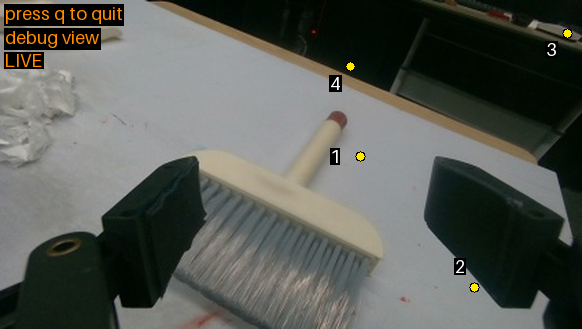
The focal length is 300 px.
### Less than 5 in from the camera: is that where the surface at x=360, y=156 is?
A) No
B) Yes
A)

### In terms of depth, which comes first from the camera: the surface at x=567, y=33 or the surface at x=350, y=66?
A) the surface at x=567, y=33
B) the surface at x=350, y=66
A)

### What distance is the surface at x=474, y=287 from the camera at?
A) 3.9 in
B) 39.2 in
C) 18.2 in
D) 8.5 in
D)

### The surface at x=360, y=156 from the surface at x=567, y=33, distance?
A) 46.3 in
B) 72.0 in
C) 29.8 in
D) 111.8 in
A)

